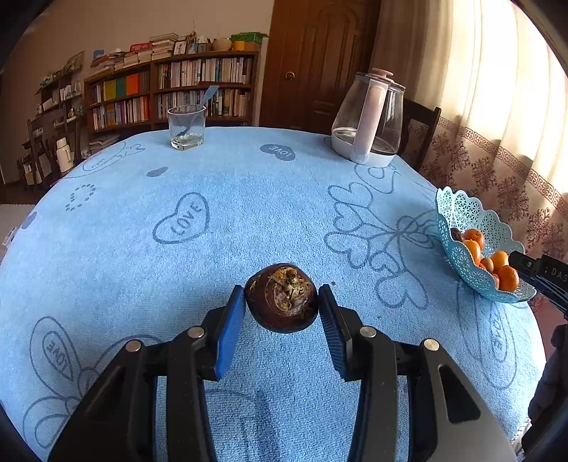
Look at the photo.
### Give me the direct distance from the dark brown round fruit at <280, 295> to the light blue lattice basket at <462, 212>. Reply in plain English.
The distance of the dark brown round fruit at <280, 295> from the light blue lattice basket at <462, 212> is about 352 mm.

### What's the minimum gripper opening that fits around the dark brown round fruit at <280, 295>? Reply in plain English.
The dark brown round fruit at <280, 295> is approximately 37 mm in width.

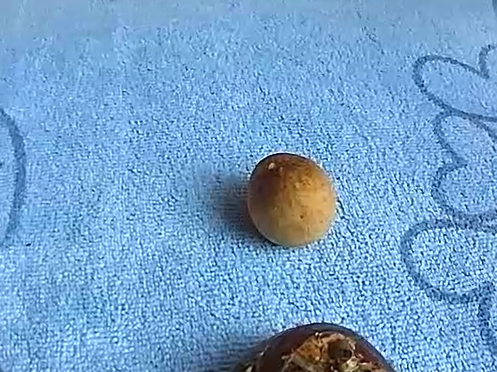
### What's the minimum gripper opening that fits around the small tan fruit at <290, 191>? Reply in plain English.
The small tan fruit at <290, 191> is approximately 25 mm in width.

